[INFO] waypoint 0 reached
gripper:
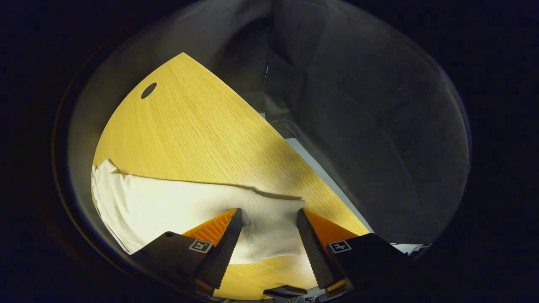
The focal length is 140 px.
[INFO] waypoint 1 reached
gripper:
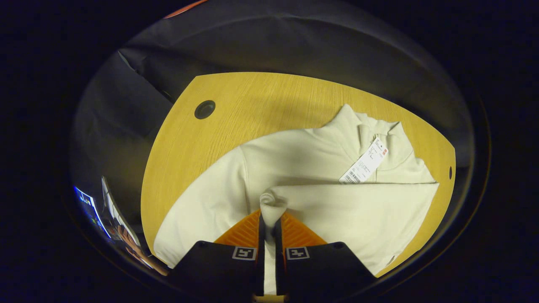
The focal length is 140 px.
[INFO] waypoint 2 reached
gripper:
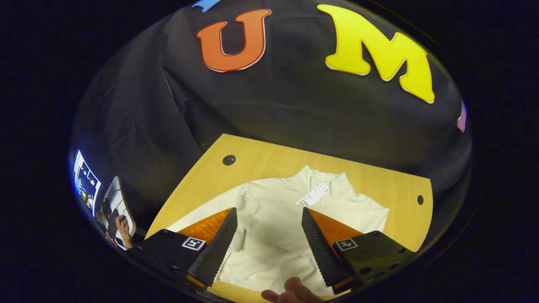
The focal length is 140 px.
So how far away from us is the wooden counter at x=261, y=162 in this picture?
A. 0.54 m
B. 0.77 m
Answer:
A
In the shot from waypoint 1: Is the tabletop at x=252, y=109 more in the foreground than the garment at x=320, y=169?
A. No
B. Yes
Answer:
A
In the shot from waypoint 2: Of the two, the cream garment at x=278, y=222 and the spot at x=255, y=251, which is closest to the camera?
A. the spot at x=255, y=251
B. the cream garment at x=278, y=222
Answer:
A
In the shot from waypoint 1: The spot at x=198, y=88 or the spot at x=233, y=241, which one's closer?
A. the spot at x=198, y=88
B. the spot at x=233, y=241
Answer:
B
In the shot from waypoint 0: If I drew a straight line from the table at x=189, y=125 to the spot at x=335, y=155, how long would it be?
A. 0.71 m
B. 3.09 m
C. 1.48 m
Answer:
A
